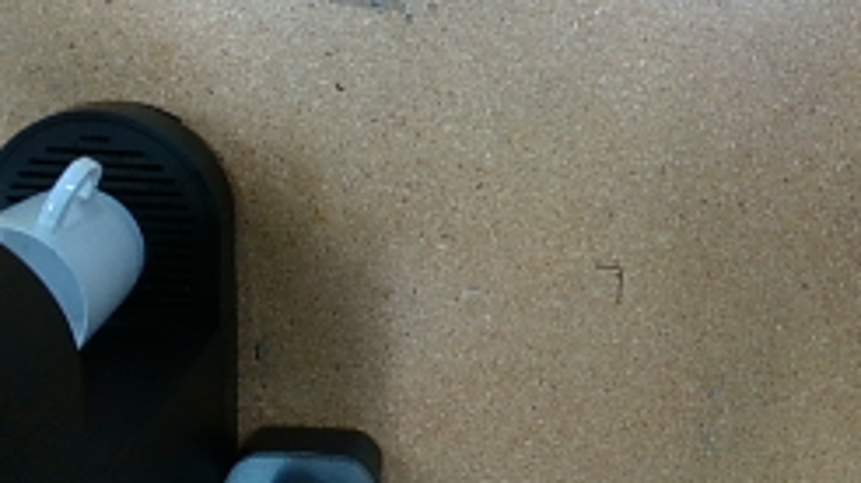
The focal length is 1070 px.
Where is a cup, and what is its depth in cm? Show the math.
Position in the image: (71, 232)
Edge pixels: (40, 197), (125, 299)
Span in pixels = sqrt((125 - 40)^2 + (299 - 197)^2) = 133 px
Actual span: about 6.1 cm
Depth = focal length * actual span / span in pixels = 1070 * 6.1 / 133 = 49.1 cm
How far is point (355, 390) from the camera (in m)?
0.57
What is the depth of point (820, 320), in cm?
56.1
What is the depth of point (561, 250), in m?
0.56
